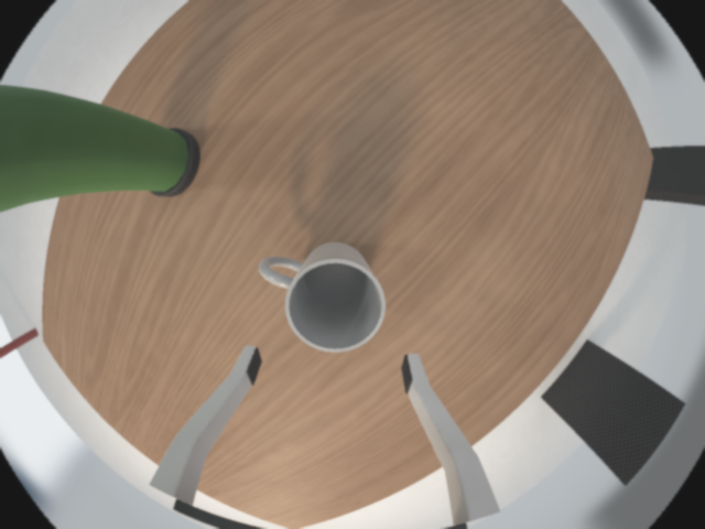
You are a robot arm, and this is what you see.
Query: the depth at the mug at (329, 297)? Report lengths in millimeters. No need to be exact.
Result: 290 millimetres.
Query: What depth does the camera see point (537, 57) at? Report lengths in millimeters. No need to be exact.
Result: Looks like 234 millimetres.
Query: Depth reading at point (391, 189)? Report lengths in millimeters. No need to be exact.
Result: Depth: 273 millimetres.
Query: Can you tell me which is farther away, point (137, 92) or point (154, 154)?
Result: That would be point (137, 92).
Query: How long would a straight line from the mug at (329, 297) to point (396, 217) be? Report lengths in millimeters. No need to be exact.
Result: My estimate is 121 millimetres.
Query: What's the range from the camera to point (396, 217)? Report lengths in millimeters. No need to be exact.
Result: About 280 millimetres from the camera.
